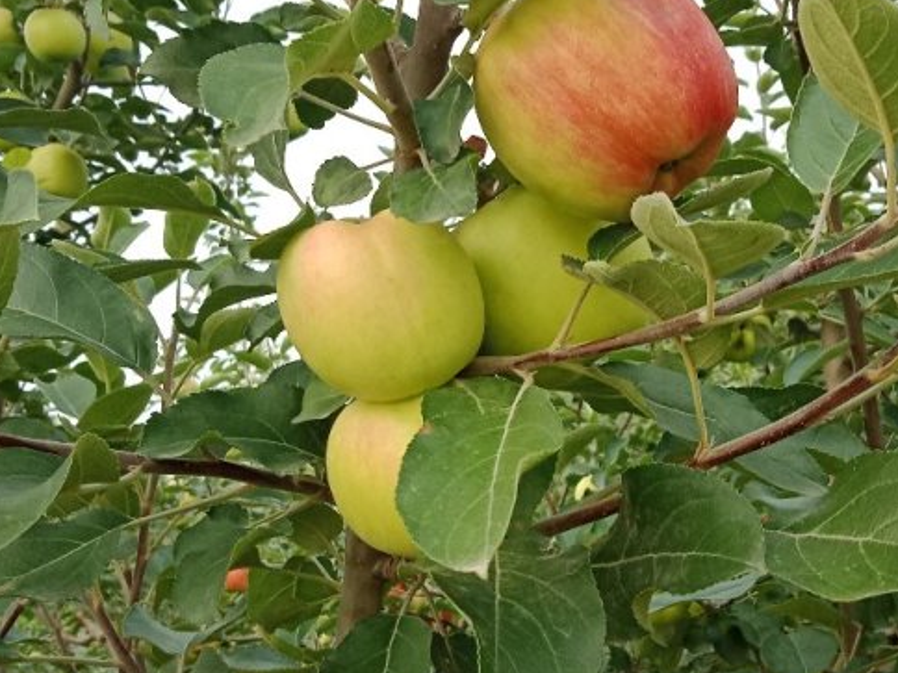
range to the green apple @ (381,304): 20.8 inches.
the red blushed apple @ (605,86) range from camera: 20.1 inches.
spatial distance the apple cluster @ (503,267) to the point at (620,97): 2.9 inches.
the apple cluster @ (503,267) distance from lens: 21.9 inches.
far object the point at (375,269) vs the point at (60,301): The point at (60,301).
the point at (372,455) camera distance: 21.7 inches.
